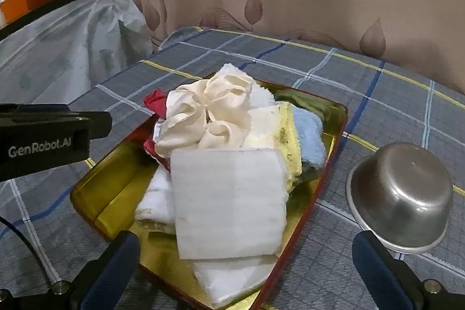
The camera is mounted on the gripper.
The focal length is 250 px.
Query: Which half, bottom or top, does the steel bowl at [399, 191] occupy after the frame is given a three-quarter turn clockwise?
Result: top
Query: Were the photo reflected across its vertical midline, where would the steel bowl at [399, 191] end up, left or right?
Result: left
